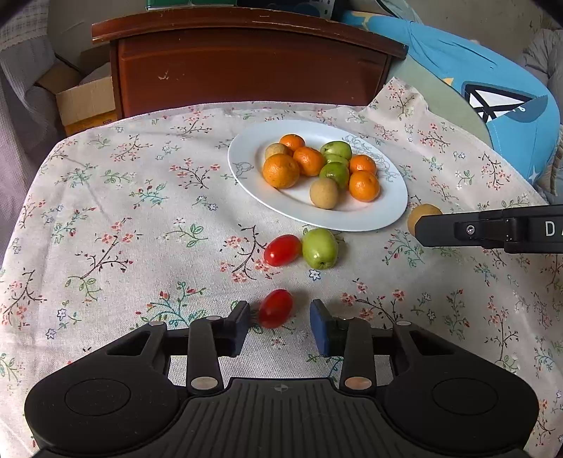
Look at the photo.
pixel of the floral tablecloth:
column 141, row 226
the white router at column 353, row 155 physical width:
Not in frame.
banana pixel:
Banana not found.
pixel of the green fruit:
column 319, row 247
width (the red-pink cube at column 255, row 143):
Not in this picture.
